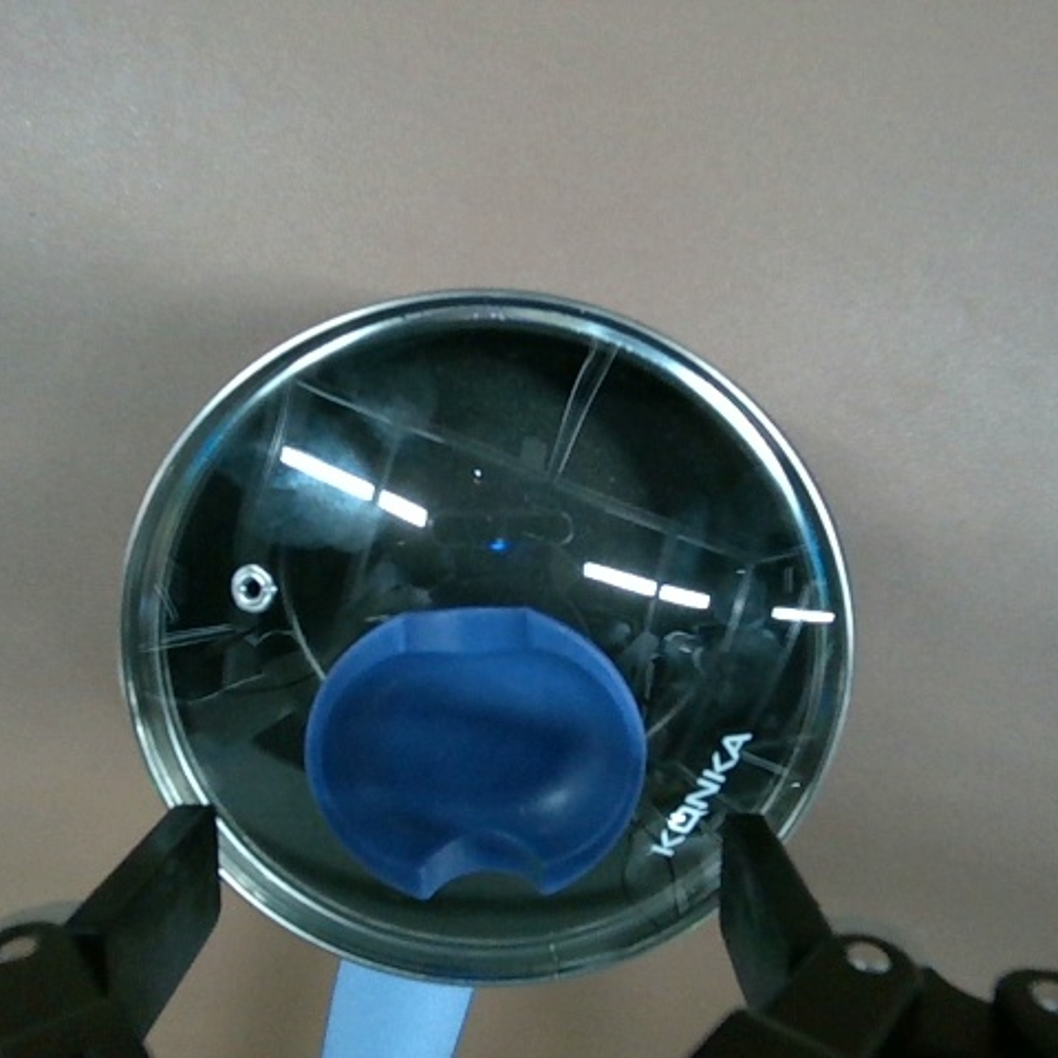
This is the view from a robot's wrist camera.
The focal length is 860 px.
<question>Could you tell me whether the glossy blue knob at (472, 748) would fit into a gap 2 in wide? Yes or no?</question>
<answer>No.</answer>
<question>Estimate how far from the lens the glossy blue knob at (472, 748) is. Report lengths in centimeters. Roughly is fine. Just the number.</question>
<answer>16</answer>
